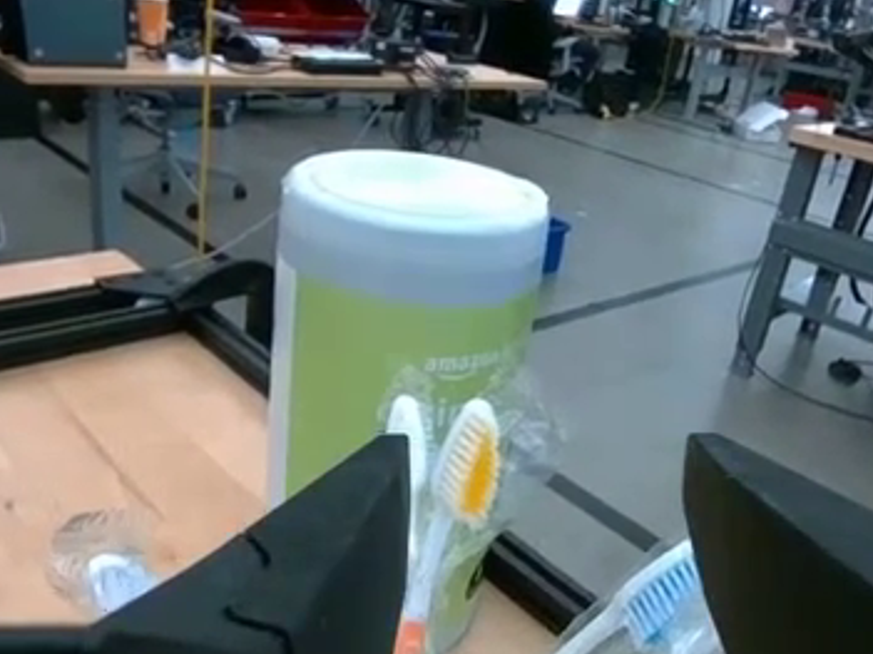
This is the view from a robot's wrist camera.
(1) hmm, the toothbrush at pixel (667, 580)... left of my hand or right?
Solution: right
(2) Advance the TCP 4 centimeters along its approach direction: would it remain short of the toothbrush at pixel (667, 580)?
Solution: yep
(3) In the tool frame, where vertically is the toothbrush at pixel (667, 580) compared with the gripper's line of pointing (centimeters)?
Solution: down: 8.1
